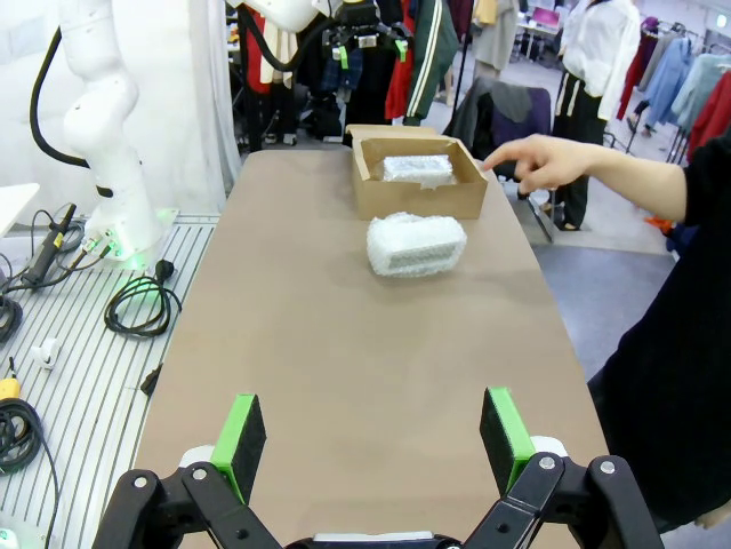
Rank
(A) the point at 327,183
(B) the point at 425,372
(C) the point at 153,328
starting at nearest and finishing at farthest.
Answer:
(B) the point at 425,372 < (C) the point at 153,328 < (A) the point at 327,183

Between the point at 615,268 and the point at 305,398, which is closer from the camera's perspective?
the point at 305,398

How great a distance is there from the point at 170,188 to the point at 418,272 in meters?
1.35

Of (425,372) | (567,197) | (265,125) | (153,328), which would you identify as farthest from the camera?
(265,125)

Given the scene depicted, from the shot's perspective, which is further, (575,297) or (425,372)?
(575,297)

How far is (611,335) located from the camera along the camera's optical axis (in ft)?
5.90

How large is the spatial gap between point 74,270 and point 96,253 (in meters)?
0.08

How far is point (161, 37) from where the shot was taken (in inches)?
43.29

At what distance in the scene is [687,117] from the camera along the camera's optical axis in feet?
7.05

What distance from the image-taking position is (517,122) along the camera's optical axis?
231.0 centimetres

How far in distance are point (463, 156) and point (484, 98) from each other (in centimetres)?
172.6

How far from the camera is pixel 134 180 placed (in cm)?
77.7

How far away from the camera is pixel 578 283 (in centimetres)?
206.0

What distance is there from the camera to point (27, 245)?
35.01 inches

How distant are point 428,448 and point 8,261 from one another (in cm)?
104.3

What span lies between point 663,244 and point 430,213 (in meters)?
2.57

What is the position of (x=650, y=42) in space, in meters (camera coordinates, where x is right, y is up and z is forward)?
(2.612, 2.220, 2.709)

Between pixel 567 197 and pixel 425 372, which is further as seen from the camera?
pixel 567 197

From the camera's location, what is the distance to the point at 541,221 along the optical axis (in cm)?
245.6

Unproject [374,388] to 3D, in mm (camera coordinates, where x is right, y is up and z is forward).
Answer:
(9, -132, 519)

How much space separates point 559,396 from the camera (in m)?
0.52

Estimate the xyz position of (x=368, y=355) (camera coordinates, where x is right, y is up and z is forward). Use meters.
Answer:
(0.002, -0.095, 0.556)

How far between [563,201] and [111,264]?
248.5 centimetres
